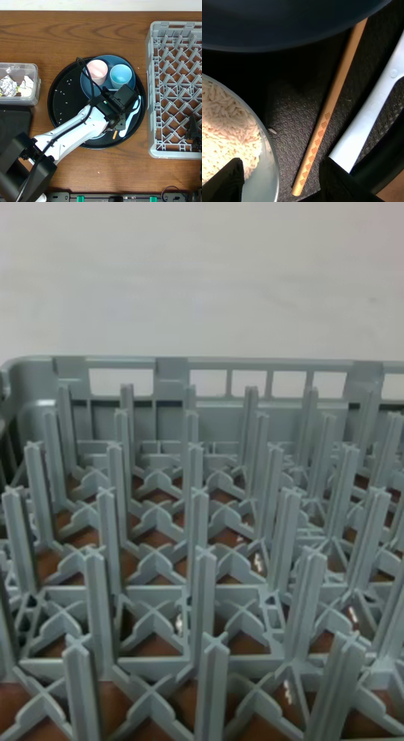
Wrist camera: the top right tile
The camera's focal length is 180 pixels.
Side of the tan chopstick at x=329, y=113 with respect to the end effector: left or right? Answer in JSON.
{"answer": "right"}
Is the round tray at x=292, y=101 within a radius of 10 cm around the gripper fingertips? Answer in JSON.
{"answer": true}
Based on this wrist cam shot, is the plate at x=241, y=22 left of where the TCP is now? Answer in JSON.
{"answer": true}
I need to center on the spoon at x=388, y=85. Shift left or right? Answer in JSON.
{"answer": "right"}
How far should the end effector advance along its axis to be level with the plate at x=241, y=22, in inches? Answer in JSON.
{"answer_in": 1.9}
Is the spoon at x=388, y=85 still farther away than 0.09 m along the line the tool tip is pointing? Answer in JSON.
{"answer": false}
